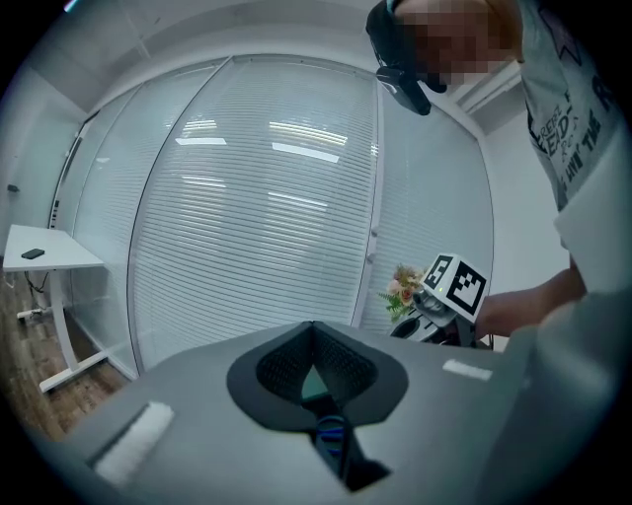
What distance is the surface at [238, 279] from the camera at? A rough figure will do. Use a full sentence. Answer: The surface at [238, 279] has a depth from the camera of 525 millimetres.
What distance is the surface at [192, 146] from the camera at? A rough figure will do. Use a full sentence. Answer: The surface at [192, 146] has a depth from the camera of 507 millimetres.
What distance is the surface at [410, 153] from the camera at? A rough figure will do. Use a full sentence. Answer: The surface at [410, 153] has a depth from the camera of 635 millimetres.
What distance is the surface at [336, 221] from the camera at? A rough figure will do. Use a full sentence. Answer: The surface at [336, 221] has a depth from the camera of 573 millimetres.
What distance is the surface at [202, 238] from the camera at? A rough figure will do. Use a full sentence. Answer: The surface at [202, 238] has a depth from the camera of 512 millimetres.
What distance is the surface at [244, 275] from the camera at? A rough figure will do. Use a full sentence. Answer: The surface at [244, 275] has a depth from the camera of 528 millimetres.
At what distance from the camera does the surface at [299, 277] appear? A rough figure will do. Use a full sentence. Answer: The surface at [299, 277] appears at a camera distance of 551 millimetres.
The surface at [238, 279] to the surface at [410, 153], how far? A rough figure will do. Use a full sentence. Answer: In the real scene, the surface at [238, 279] and the surface at [410, 153] are separated by 1032 millimetres, point to point.
